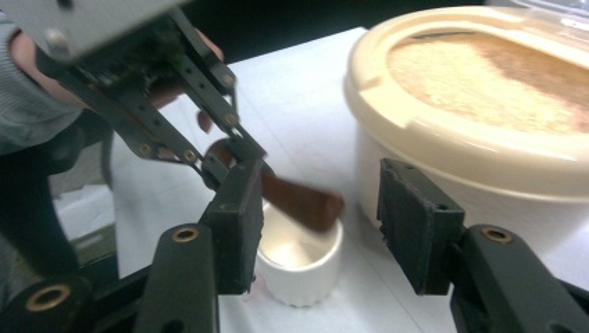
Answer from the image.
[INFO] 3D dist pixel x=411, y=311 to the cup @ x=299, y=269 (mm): 108
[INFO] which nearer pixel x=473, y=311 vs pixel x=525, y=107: pixel x=473, y=311
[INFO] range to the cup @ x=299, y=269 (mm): 188
